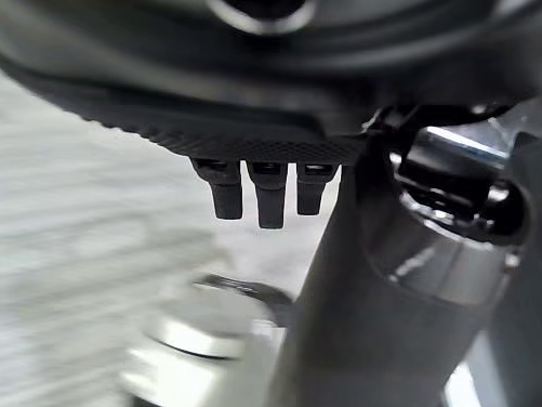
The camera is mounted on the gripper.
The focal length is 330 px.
Relative to the camera, pixel (x=311, y=197) sits at a depth of 15 cm.
Relative to the camera, pixel (x=223, y=194) sits at a depth of 16 cm.
Relative to the camera, pixel (x=180, y=133) sits at a depth of 7 cm.
Relative to the camera, pixel (x=86, y=238) sits at a depth of 57 cm.
